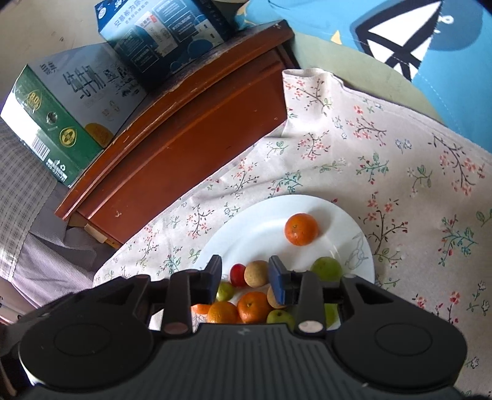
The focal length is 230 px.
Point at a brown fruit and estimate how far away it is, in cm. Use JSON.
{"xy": [257, 270], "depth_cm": 21.1}
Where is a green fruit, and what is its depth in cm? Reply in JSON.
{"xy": [327, 268], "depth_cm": 17.2}
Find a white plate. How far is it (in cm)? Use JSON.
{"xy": [253, 235], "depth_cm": 26.7}
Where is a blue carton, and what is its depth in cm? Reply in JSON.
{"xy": [159, 36], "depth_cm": 37.5}
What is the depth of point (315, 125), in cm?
31.1
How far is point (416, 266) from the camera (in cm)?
15.0
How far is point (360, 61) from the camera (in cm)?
16.2
